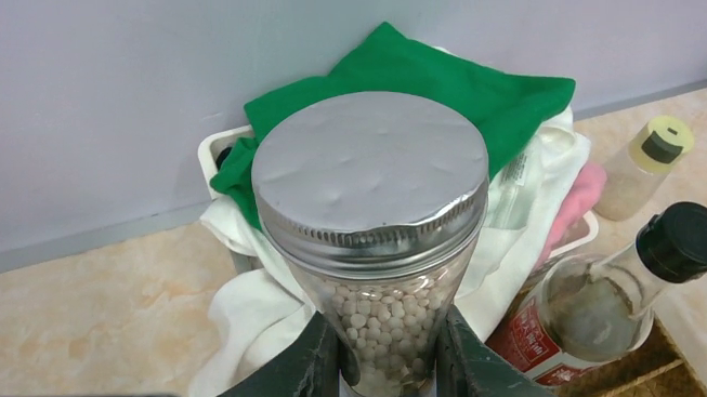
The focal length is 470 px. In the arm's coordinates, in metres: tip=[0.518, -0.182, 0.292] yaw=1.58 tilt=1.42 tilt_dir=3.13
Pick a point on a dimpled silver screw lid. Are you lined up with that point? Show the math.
Dimpled silver screw lid: at (370, 181)
Going straight down, the gripper lands at: (390, 316)
Error right in the image ~ -0.012 m
Error up in the image ~ 0.000 m
Image right, in the arm's axes = (cos(yaw), sin(yaw)) = (cos(1.58), sin(1.58)) = (-0.009, 1.000)
Image up, in the arm's axes = (-sin(yaw), cos(yaw)) = (-1.000, -0.009)
Move = error right * image right + error up * image up = -0.012 * (-0.009, 1.000) + 0.000 * (-1.000, -0.009) = (0.000, -0.012) m
New position = tip + move = (0.518, -0.182) + (0.000, -0.012) = (0.518, -0.194) m
Length of the move = sqrt(0.000**2 + (-0.012)**2) = 0.012 m
Lined up (within 0.02 m)? 0.012 < 0.02, so yes
